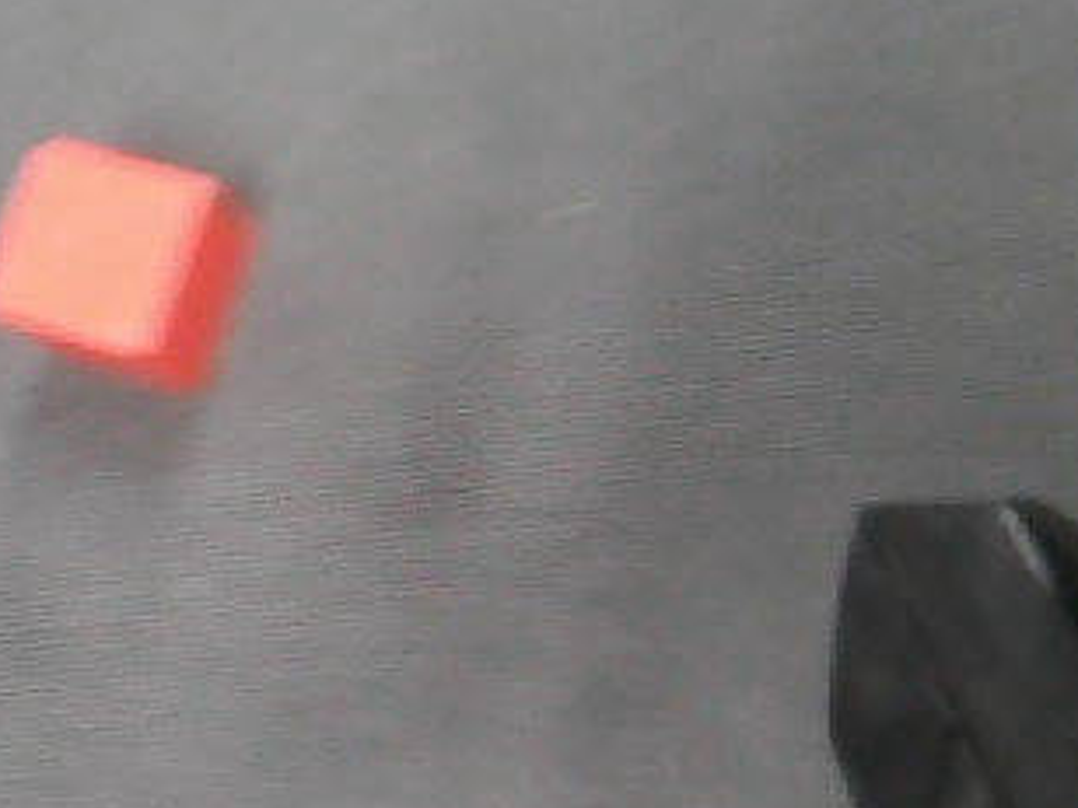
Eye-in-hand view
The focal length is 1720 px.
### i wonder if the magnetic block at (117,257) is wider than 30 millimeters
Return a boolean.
true

